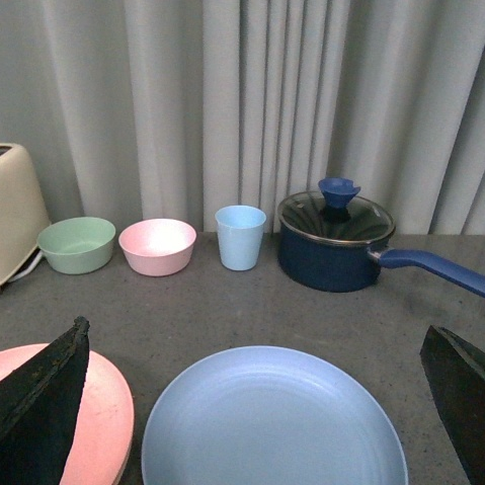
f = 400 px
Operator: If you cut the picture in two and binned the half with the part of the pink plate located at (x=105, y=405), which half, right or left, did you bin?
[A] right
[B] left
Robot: [B]
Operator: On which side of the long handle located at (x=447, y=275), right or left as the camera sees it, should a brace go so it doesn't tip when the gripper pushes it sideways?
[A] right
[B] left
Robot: [A]
